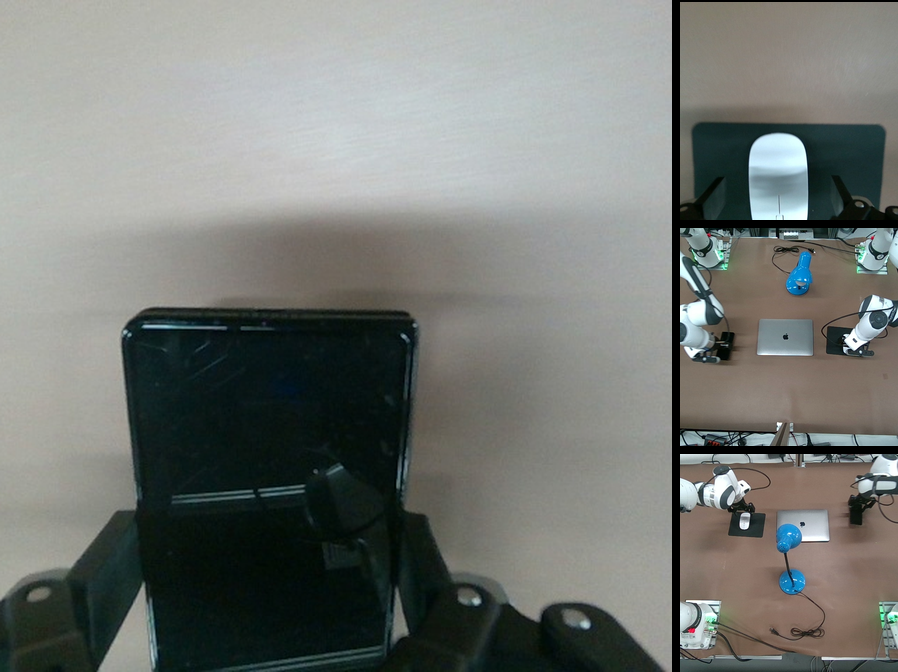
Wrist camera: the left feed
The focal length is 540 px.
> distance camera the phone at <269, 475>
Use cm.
~14 centimetres
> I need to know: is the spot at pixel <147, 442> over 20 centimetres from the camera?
no
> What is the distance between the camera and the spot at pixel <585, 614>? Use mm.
~103 millimetres
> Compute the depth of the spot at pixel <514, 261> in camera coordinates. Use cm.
~16 centimetres
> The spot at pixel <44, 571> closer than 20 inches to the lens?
yes
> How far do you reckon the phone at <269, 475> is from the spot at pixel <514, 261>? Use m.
~0.09 metres
